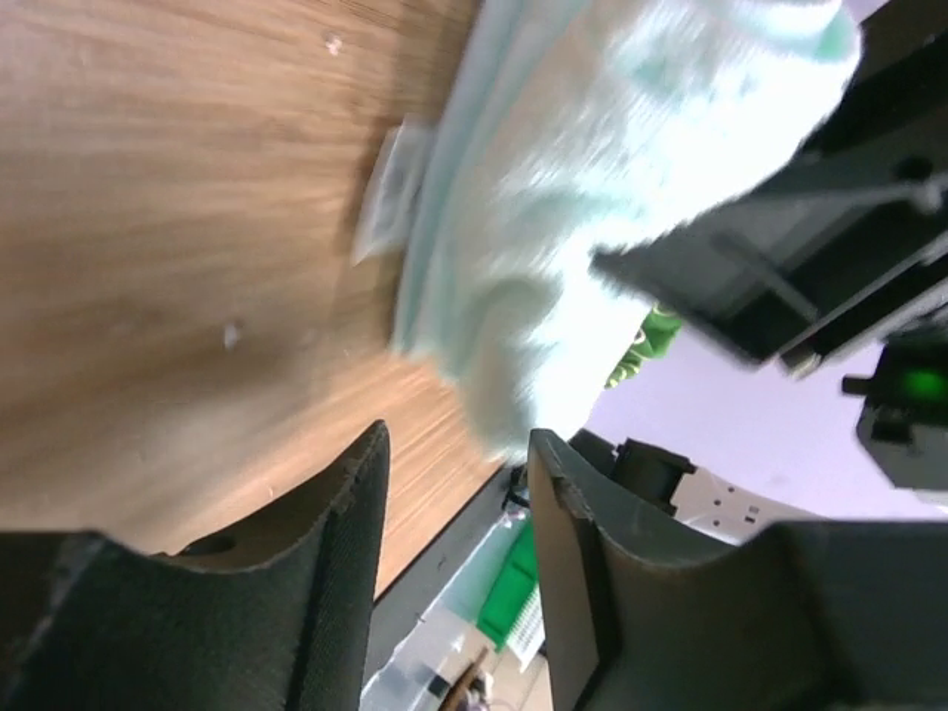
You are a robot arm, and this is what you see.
- What is the forward (approach-axis) distance from the jaw tips to the towel located at [603, 122]?
A. 14.0 centimeters
B. 3.1 centimeters
C. 6.6 centimeters
- B
- If I wanted my jaws lined up with the towel located at [603, 122], how far would I slide sideways?
A. right by 3.0 centimeters
B. left by 3.0 centimeters
- A
